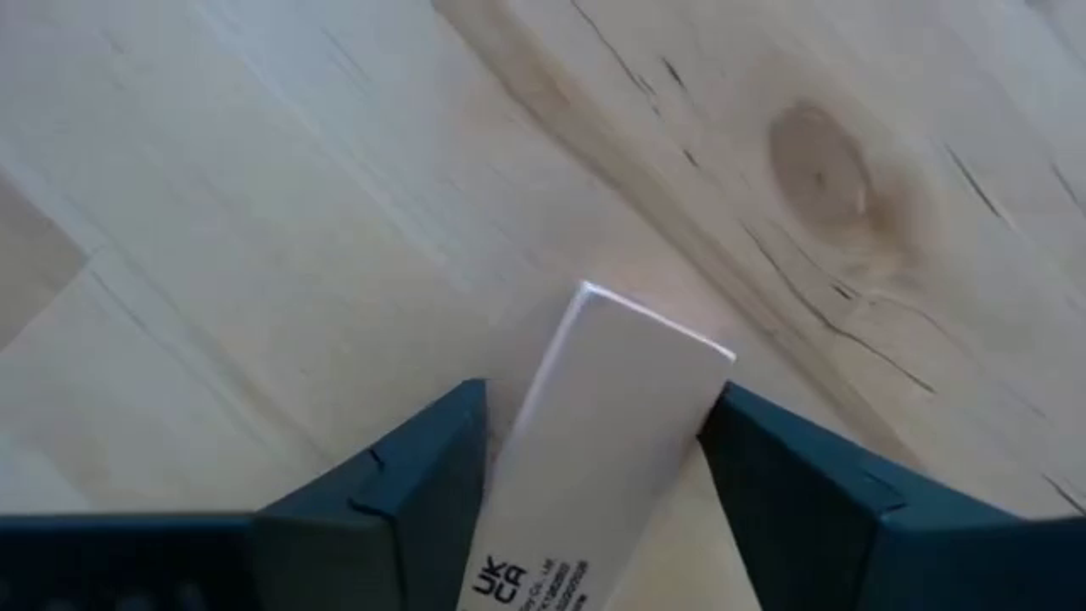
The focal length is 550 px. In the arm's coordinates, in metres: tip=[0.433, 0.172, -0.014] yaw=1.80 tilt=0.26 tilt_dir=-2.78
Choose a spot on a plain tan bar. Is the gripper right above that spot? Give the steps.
Plain tan bar: at (598, 445)
Going straight down, the gripper lands at: (606, 401)
Gap right in the picture ≈ -0.003 m
Gap up in the picture ≈ -0.002 m
Picture right, in the arm's axes = (cos(yaw), sin(yaw)) = (cos(1.80), sin(1.80)) = (-0.227, 0.974)
Picture up, in the arm's axes = (-sin(yaw), cos(yaw)) = (-0.974, -0.227)
Move = gap right × picture right + gap up × picture up = -0.003 × (-0.227, 0.974) + (-0.002) × (-0.974, -0.227) = (0.003, -0.002) m
Target = tip + move = (0.433, 0.172) + (0.003, -0.002) = (0.436, 0.170) m
Distance to move = √(0.003² + (-0.002)²) = 0.004 m
Lined up (within 0.02 m)? 0.004 < 0.02, so yes
